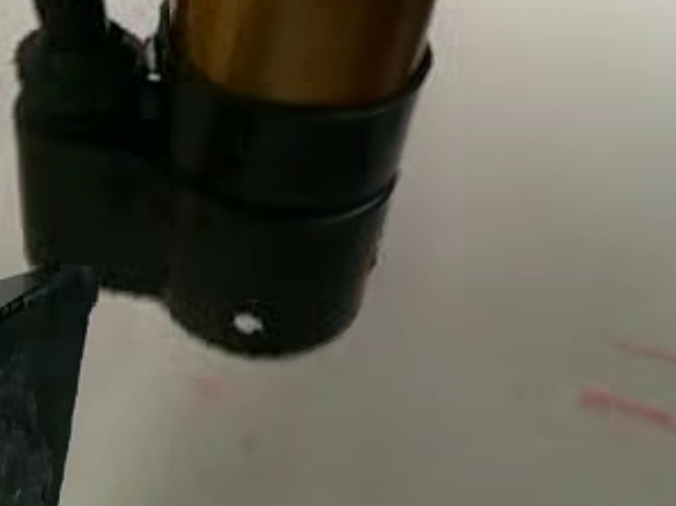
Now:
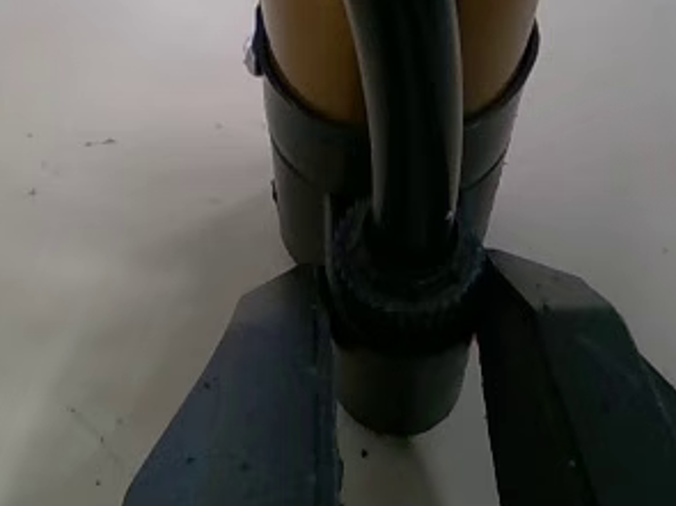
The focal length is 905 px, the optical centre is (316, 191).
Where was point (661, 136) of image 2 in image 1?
[427, 289]
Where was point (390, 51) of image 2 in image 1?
on the gripper
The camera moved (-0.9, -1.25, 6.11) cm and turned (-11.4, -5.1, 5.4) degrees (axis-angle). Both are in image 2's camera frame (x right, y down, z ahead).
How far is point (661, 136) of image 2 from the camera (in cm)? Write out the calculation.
In image 1: (427, 289)
Lens distortion: small
Without the rotation = (427, 289) rotated by (11.4, 5.1, -5.4) degrees = (510, 94)
Disparity in x = 510 - 661 = -151 px
Pixels from centre = 510 - 316 = 194 px
Depth = (focal length * move right - pixels from centre * move ahead) / disparity = (905 * (-0.9) - 194 * 6.11) / (-151) = (-814.5 - 1185.34) / (-151) = -1999.84 / (-151) = 13.2 cm
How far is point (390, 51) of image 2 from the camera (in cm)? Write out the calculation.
In image 1: it moves with the camera, so can't triangulate
Depth ~ 6.2 cm
